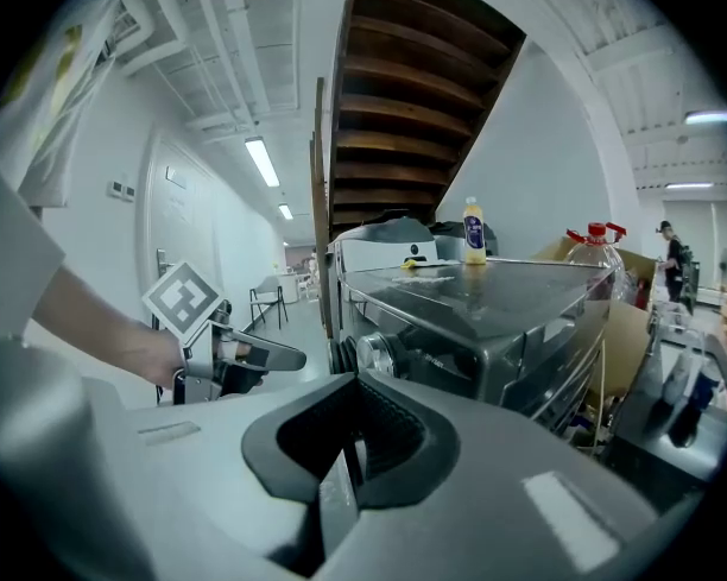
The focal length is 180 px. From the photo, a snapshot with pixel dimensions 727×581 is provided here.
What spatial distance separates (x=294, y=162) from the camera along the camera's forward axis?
2.26 meters

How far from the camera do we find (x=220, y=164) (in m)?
1.61

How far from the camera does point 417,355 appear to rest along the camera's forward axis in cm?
12.5

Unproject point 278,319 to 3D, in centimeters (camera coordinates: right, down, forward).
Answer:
(-142.4, 48.1, 283.3)

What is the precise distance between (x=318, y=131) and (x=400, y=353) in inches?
79.93

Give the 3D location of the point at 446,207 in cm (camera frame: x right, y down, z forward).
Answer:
(85.9, -86.2, 167.7)

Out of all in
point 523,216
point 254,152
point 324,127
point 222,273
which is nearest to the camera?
point 523,216

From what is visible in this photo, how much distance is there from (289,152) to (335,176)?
4.751 ft

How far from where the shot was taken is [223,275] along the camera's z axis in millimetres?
1939

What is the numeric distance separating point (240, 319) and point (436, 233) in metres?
2.70

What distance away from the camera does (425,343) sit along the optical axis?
0.12 meters

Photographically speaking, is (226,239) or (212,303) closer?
(212,303)

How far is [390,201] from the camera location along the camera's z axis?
1661mm

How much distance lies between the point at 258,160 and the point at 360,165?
135.3cm

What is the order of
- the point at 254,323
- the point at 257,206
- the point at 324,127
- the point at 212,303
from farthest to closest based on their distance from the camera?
the point at 257,206 → the point at 254,323 → the point at 324,127 → the point at 212,303

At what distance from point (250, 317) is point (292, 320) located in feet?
2.36

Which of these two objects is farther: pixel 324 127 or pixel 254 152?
pixel 254 152

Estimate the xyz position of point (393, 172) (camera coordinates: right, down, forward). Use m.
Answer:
(0.269, -1.035, 1.405)

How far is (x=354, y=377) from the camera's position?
9.6 cm

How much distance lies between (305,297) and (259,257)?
4.434 feet

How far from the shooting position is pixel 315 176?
167.8 cm

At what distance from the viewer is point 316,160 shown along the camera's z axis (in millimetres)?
1598

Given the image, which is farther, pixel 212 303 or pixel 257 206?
pixel 257 206
